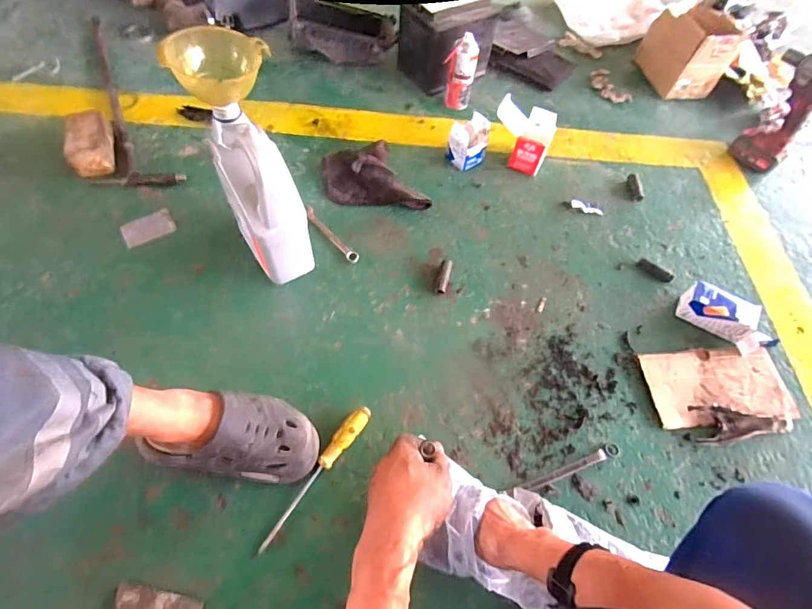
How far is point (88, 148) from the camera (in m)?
0.928
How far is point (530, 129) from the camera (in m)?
0.975
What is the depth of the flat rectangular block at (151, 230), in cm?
90.0
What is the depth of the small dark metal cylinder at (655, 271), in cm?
92.5
